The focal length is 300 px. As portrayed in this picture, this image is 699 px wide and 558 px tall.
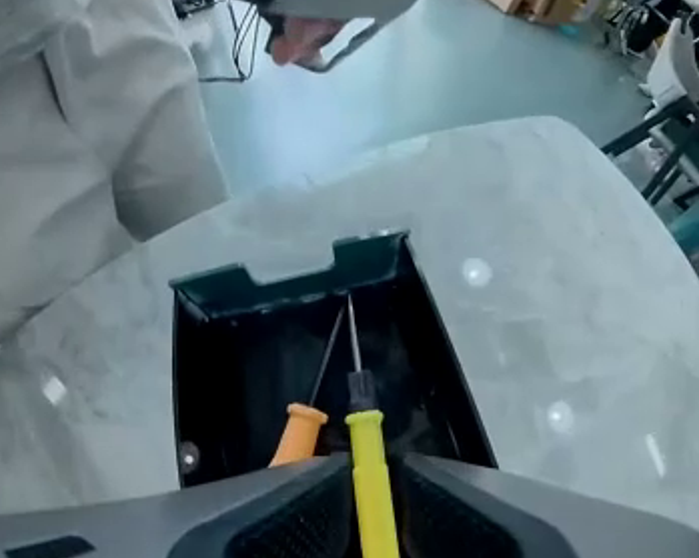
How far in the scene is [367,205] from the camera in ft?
0.786

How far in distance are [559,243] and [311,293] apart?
0.697 feet

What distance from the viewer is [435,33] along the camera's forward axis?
1553 millimetres

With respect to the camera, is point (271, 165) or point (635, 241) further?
point (271, 165)

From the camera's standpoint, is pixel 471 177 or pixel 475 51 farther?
pixel 475 51

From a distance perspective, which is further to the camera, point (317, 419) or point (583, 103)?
point (583, 103)

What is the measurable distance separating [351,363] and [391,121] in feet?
4.450

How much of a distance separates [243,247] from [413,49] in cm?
188.0

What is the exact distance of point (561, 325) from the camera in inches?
7.90

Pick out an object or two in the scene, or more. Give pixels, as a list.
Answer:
- yellow-handled screwdriver (371, 485)

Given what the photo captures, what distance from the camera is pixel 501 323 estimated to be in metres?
0.203

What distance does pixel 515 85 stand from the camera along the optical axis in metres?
1.434

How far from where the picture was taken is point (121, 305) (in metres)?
0.212

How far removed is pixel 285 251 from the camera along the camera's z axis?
0.739 ft

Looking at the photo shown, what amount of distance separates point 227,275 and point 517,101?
1829mm

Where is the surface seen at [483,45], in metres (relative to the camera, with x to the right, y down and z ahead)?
(0.817, -1.535, 1.581)

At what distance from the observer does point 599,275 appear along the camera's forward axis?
21.5cm

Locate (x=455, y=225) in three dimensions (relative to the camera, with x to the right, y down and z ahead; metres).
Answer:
(0.084, -0.044, 0.232)
